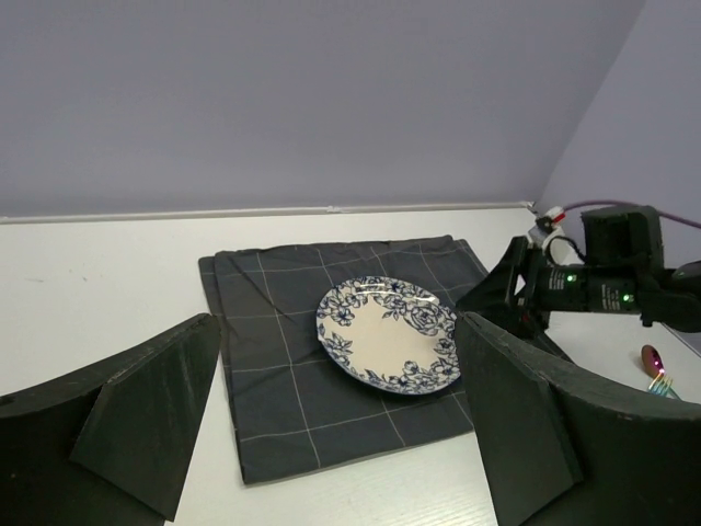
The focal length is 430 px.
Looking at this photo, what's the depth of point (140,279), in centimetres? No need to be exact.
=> 59 centimetres
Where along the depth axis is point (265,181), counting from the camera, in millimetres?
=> 772 millimetres
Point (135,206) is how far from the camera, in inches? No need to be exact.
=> 28 inches
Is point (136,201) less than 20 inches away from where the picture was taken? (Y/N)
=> N
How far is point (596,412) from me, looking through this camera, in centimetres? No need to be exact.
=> 6 centimetres
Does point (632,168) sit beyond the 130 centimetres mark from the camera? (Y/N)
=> N
